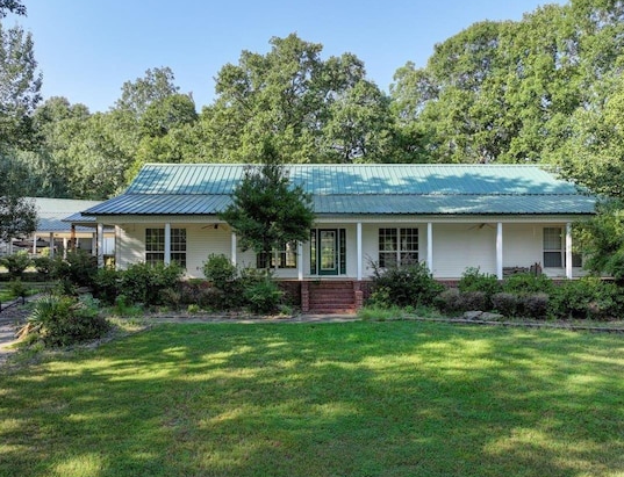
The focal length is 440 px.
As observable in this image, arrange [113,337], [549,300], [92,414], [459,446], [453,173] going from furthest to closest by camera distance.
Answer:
[453,173]
[549,300]
[113,337]
[92,414]
[459,446]

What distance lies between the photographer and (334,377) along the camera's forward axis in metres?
5.95

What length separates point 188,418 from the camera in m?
4.62

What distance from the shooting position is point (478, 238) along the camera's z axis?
1641 cm

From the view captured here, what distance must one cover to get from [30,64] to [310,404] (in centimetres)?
2420

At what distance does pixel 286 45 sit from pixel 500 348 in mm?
29605

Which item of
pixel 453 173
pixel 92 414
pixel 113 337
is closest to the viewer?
pixel 92 414

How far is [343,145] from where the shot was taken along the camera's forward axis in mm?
27589

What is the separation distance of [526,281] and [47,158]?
1844 inches

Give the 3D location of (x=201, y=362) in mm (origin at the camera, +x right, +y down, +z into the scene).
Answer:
(-1699, 1919, 6689)

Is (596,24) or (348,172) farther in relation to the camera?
(596,24)

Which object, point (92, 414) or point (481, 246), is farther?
point (481, 246)

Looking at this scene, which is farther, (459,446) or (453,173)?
(453,173)

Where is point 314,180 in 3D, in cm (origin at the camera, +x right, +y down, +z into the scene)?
(11, -250, 1902)

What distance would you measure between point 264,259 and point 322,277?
2280 millimetres

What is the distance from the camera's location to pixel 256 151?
26823mm

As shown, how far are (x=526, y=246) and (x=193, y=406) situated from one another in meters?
14.9

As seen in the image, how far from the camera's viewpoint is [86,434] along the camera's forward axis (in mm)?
4223

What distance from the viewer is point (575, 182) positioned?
14.8m

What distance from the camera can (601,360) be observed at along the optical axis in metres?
6.88

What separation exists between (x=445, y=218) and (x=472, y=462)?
12049 millimetres

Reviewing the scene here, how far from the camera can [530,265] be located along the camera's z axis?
1625cm

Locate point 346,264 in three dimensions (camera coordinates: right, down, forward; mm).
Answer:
(1305, 962, 16276)
